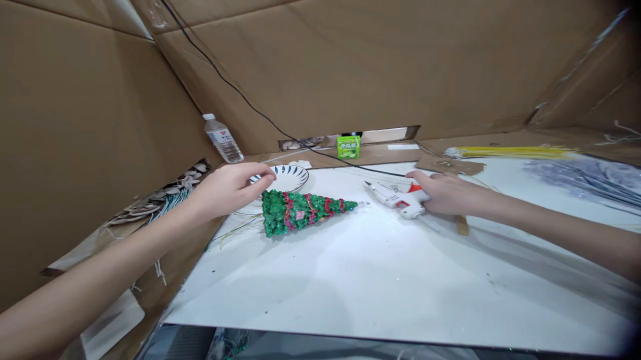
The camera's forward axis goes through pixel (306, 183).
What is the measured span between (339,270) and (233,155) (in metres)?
0.58

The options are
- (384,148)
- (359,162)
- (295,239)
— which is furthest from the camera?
(384,148)

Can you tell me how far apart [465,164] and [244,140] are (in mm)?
671

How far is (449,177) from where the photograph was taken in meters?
0.25

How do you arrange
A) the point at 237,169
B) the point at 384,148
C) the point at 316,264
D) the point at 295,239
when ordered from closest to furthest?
the point at 237,169 < the point at 316,264 < the point at 295,239 < the point at 384,148

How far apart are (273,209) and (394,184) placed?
0.29 m

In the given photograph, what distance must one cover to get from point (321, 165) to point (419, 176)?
26.8 cm

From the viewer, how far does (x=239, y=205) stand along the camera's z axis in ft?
0.60

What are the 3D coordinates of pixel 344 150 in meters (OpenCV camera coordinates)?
(0.117, -0.132, 0.482)

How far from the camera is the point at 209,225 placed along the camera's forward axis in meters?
0.32

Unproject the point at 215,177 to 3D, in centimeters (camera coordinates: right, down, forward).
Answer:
(-11.1, -0.9, 19.2)

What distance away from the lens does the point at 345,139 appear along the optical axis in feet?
1.51

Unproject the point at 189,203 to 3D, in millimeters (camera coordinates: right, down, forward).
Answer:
(-132, 30, 177)

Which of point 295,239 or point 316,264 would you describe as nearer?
point 316,264

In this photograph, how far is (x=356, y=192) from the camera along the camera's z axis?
357 mm

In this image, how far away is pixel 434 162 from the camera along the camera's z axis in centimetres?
40.5

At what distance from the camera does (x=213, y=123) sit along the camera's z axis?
0.50 metres

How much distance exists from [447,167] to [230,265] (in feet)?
1.71

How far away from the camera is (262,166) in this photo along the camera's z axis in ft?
0.73

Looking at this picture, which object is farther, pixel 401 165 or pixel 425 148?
pixel 425 148

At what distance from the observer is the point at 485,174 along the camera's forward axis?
34.5 centimetres

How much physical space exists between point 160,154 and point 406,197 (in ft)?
1.96
